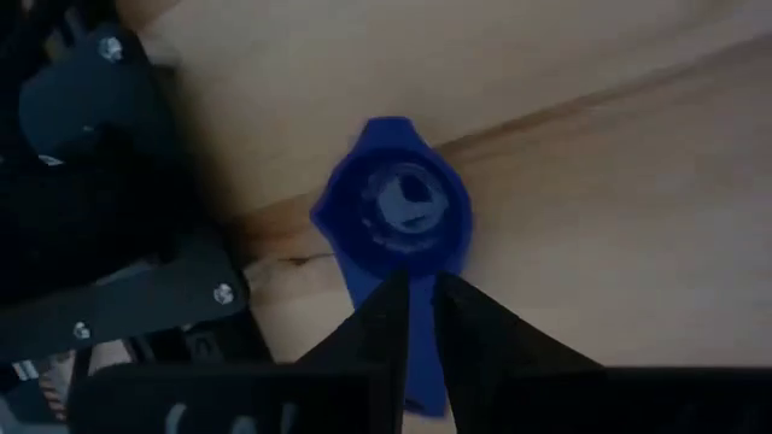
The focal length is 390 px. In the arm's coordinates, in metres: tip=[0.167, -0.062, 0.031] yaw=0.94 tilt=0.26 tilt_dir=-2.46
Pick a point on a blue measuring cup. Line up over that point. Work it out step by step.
Blue measuring cup: pixel (398, 210)
Where the gripper would land: (438, 251)
Offset right in the image ≈ -0.016 m
Offset up in the image ≈ 0.013 m
Image right, in the arm's axes = (cos(yaw), sin(yaw)) = (cos(0.94), sin(0.94)) = (0.590, 0.808)
Image up, in the arm's axes = (-sin(yaw), cos(yaw)) = (-0.808, 0.590)
Move = offset right × image right + offset up × image up = -0.016 × (0.590, 0.808) + 0.013 × (-0.808, 0.590) = (-0.020, -0.005) m
New position = tip + move = (0.167, -0.062) + (-0.020, -0.005) = (0.147, -0.067) m
Length of the move = √((-0.020)² + (-0.005)²) = 0.021 m
Lined up before the move (within 0.02 m)? 0.021 ≥ 0.02, so no
